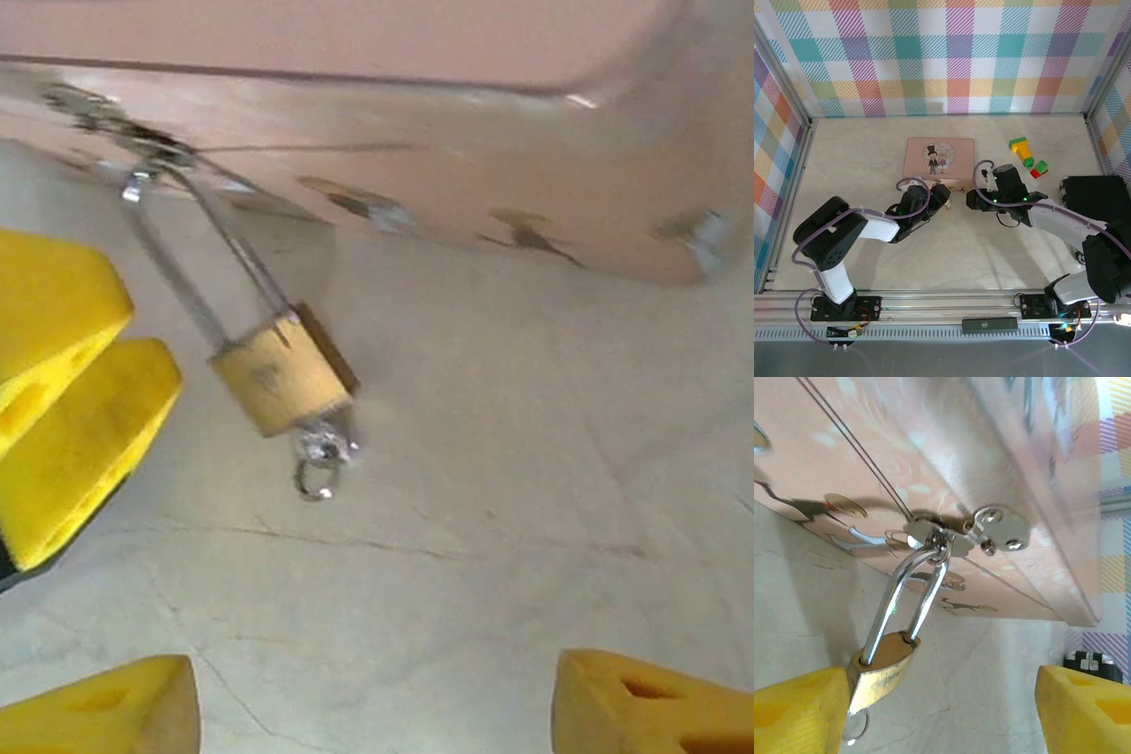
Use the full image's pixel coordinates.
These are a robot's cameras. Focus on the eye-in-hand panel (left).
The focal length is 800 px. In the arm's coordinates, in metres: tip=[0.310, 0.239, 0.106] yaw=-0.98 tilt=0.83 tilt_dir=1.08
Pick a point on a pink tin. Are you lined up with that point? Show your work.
Pink tin: at (328, 5)
Where the gripper would land if lowered straight down: (570, 649)
Error right in the image ~ -0.008 m
Error up in the image ~ 0.102 m
Image right, in the arm's axes = (cos(yaw), sin(yaw)) = (cos(-0.98), sin(-0.98)) = (0.557, -0.830)
Image up, in the arm's axes = (-sin(yaw), cos(yaw)) = (0.830, 0.557)
Move = error right * image right + error up * image up = -0.008 * (0.557, -0.830) + 0.102 * (0.830, 0.557) = (0.080, 0.063) m
Goal = tip + move = (0.310, 0.239) + (0.080, 0.063) = (0.390, 0.302) m
Distance to move = sqrt(0.080**2 + 0.063**2) = 0.102 m
Lined up (within 0.02 m)? 0.102 >= 0.02, so no
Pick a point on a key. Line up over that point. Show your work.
Key: at (321, 457)
Where the gripper would land if lowered straight down: (570, 649)
Error right in the image ~ -0.063 m
Error up in the image ~ 0.048 m
Image right, in the arm's axes = (cos(yaw), sin(yaw)) = (cos(-0.98), sin(-0.98)) = (0.557, -0.830)
Image up, in the arm's axes = (-sin(yaw), cos(yaw)) = (0.830, 0.557)
Move = error right * image right + error up * image up = -0.063 * (0.557, -0.830) + 0.048 * (0.830, 0.557) = (0.005, 0.079) m
Goal = tip + move = (0.310, 0.239) + (0.005, 0.079) = (0.315, 0.318) m
Distance to move = sqrt(0.005**2 + 0.079**2) = 0.079 m
Lined up before moving (within 0.02 m)? 0.079 >= 0.02, so no
